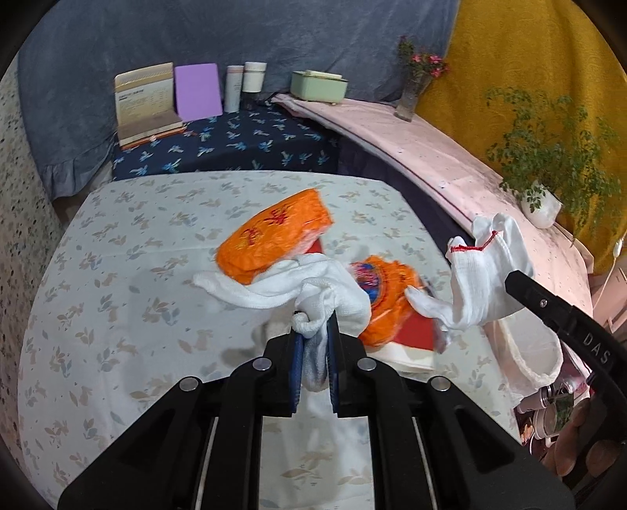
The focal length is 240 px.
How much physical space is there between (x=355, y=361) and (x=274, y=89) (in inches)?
40.92

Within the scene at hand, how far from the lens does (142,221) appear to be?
30.3cm

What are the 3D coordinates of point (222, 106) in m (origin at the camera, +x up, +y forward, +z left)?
(0.566, 0.746, 0.352)

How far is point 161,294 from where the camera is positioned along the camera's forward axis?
0.236 metres

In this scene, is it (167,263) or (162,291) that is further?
(167,263)

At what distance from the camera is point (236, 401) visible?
59mm

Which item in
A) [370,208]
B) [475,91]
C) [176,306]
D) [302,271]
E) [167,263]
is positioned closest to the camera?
[302,271]

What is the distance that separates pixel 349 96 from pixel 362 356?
1.234 m

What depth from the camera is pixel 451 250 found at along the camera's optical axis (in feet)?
0.554

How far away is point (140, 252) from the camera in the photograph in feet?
0.876

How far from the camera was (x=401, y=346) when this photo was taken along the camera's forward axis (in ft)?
0.701

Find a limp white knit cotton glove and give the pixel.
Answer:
(274, 286)

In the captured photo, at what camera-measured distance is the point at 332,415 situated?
0.629 ft

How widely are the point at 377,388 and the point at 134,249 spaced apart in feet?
1.118

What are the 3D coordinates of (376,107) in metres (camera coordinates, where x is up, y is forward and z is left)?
(0.704, 0.976, -0.296)

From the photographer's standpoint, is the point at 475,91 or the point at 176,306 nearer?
the point at 176,306

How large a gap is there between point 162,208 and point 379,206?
38.5 centimetres

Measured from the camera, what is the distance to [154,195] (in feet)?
1.140
